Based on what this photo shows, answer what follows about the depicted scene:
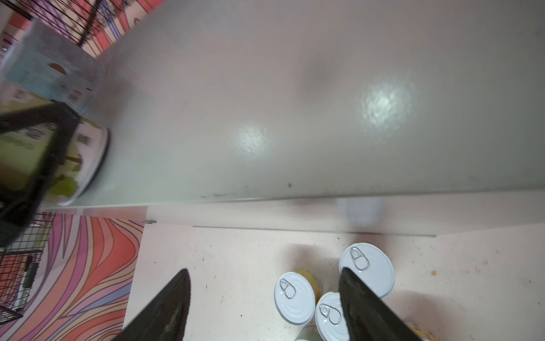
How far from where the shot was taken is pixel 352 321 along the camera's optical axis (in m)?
0.082

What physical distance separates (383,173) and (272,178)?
0.039 m

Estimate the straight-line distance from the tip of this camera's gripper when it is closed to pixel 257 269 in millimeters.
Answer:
378

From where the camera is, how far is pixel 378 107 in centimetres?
6.6

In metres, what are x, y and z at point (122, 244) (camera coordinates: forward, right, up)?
(0.680, -0.494, -0.248)

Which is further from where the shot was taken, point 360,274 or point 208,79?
point 360,274

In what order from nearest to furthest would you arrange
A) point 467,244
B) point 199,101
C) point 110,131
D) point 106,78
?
point 199,101 → point 110,131 → point 106,78 → point 467,244

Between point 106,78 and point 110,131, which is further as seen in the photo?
point 106,78

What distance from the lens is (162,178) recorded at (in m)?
0.116

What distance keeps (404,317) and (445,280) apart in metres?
0.082

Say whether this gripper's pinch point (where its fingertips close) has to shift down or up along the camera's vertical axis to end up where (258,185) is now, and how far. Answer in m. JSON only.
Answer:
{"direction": "up", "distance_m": 0.044}

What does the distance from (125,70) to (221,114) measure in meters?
0.169

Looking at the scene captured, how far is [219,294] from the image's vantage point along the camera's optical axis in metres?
0.465

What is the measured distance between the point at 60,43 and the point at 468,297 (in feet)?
1.940

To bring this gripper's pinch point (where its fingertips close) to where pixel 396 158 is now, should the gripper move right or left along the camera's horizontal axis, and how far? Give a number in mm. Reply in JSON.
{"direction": "right", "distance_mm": 43}

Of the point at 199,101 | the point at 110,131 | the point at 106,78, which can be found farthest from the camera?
the point at 106,78

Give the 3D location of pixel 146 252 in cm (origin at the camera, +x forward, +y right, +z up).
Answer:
(63.9, -38.2, -25.7)

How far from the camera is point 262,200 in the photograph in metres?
0.080

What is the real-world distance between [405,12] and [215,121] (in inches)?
3.63

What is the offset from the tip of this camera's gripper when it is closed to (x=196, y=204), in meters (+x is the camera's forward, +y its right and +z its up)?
(0.006, -0.033, 0.034)

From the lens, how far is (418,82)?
0.205 feet

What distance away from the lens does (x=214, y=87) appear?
117mm

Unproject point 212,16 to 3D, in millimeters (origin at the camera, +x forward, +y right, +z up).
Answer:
(143, -37, 108)

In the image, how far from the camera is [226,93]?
110 millimetres

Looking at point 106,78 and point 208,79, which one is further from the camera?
point 106,78

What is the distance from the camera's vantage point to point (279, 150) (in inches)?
3.19

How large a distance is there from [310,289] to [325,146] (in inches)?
12.62
